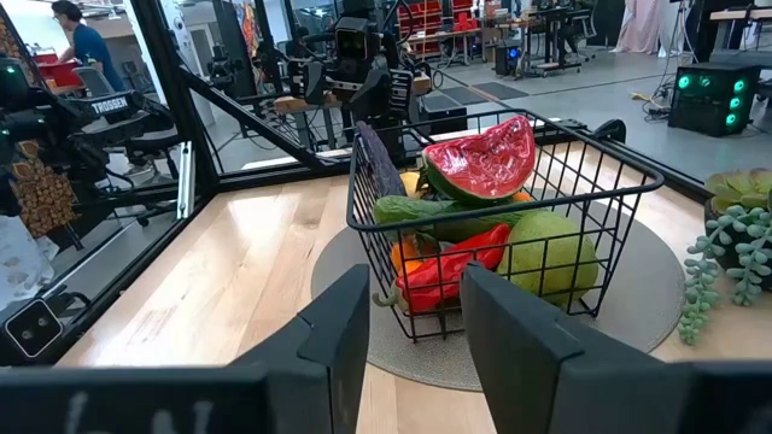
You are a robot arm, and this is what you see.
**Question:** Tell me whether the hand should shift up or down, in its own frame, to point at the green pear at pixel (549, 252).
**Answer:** Down

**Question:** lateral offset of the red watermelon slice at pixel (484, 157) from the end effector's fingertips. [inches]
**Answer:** Right by 3.4 in

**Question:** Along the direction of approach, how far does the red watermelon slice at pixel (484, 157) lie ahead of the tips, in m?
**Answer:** 0.282 m

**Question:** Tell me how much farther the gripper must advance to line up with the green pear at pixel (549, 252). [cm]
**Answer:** 19.1 cm

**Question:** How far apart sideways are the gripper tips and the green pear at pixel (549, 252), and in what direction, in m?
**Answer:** Right by 0.122 m

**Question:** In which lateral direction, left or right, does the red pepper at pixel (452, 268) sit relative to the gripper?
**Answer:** Right

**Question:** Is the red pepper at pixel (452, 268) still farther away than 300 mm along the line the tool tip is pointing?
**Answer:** No

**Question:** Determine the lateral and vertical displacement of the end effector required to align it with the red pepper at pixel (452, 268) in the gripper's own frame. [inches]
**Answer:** Right by 1.8 in, down by 4.0 in

